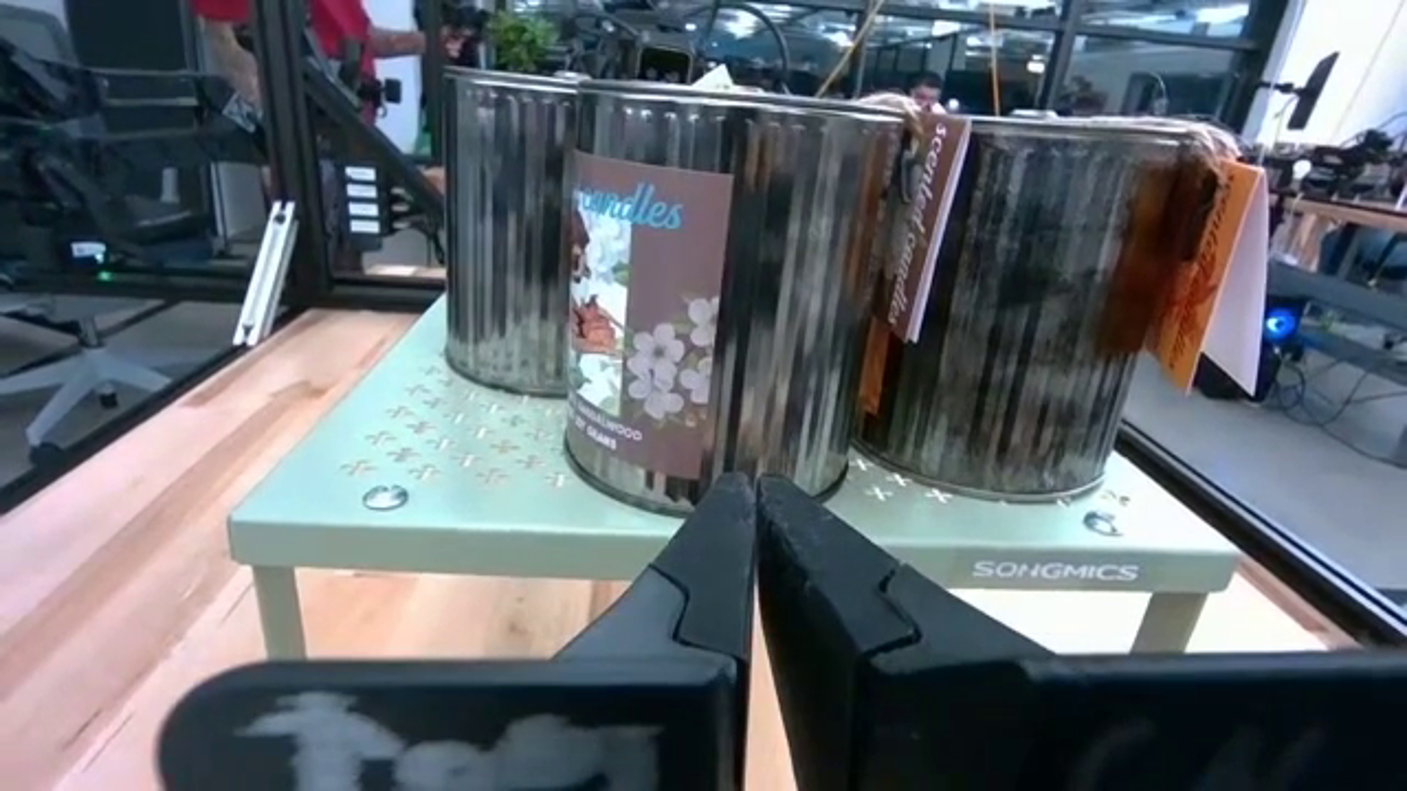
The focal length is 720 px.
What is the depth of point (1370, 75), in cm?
351.5
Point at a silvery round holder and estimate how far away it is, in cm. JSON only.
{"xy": [511, 110], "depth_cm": 20.1}
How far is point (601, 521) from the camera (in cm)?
19.5
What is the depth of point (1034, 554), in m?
0.196
